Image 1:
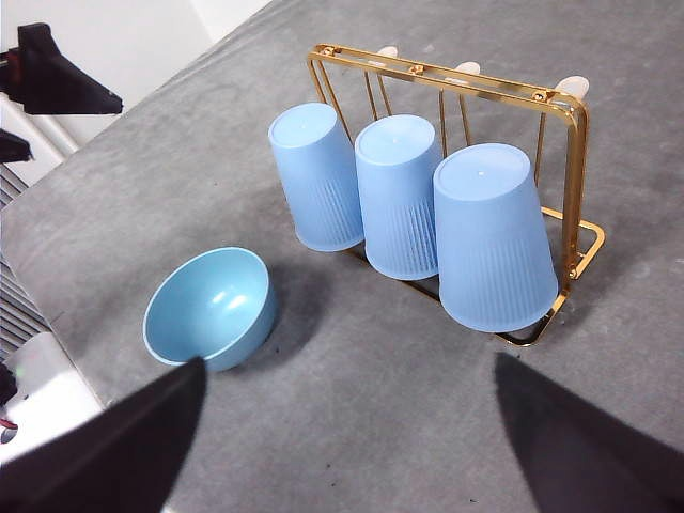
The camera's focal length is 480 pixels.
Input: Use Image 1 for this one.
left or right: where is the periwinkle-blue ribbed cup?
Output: right
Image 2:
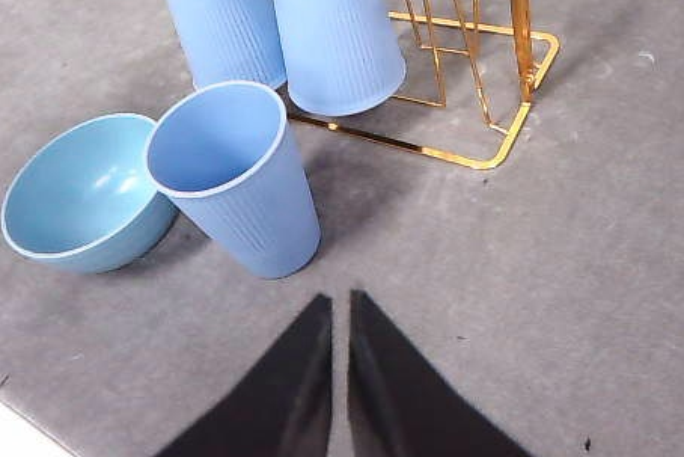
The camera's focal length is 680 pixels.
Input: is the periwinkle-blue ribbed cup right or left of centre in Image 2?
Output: left
